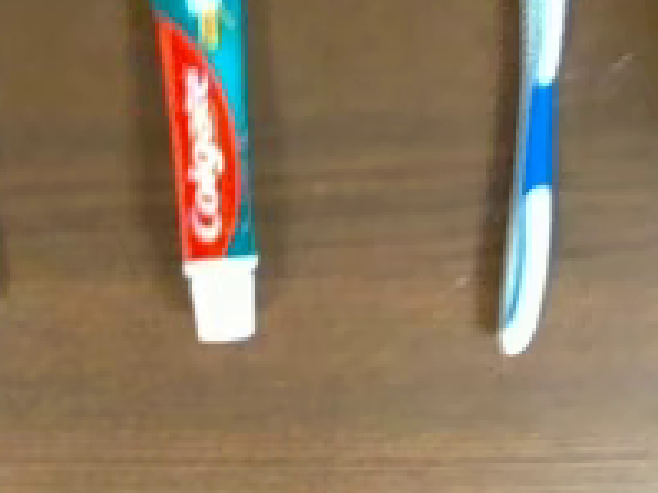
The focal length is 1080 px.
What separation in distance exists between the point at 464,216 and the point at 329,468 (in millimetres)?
87

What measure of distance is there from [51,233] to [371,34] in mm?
113

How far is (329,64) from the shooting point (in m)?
0.322

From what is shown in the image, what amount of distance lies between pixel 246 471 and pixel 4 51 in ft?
0.476

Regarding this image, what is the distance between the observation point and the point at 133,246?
0.318 meters

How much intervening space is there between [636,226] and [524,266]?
0.130 ft

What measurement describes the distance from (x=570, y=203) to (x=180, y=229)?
0.395 feet

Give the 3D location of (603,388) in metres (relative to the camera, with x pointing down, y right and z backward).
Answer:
(0.043, 0.083, -0.342)

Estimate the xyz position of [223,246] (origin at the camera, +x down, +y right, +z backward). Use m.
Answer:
(0.000, -0.030, -0.299)

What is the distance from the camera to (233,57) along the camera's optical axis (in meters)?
0.301

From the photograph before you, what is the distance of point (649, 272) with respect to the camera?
34.1 centimetres

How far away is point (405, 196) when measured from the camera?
32.8 centimetres

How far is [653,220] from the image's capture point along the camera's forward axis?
13.38 inches

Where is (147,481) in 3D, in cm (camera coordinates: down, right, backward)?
(7.0, -5.6, -32.4)

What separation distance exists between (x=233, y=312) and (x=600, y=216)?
11.8 centimetres

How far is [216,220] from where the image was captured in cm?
29.9

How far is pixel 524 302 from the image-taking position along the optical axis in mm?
330

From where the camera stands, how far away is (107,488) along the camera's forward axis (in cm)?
32.3
